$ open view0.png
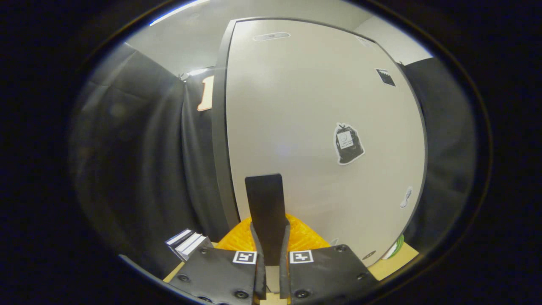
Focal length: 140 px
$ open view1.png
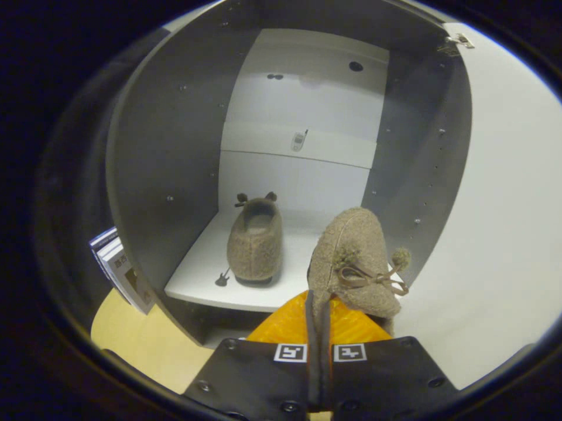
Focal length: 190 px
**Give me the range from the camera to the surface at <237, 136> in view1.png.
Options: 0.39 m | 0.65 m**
0.39 m

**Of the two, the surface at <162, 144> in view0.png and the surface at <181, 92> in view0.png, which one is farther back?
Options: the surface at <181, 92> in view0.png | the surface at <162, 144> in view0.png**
the surface at <181, 92> in view0.png

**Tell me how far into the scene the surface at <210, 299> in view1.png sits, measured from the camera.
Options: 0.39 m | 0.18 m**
0.18 m

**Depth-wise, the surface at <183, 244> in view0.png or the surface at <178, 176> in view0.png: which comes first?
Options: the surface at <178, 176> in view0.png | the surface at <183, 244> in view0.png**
the surface at <183, 244> in view0.png

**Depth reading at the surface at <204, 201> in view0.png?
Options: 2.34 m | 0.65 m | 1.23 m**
0.65 m

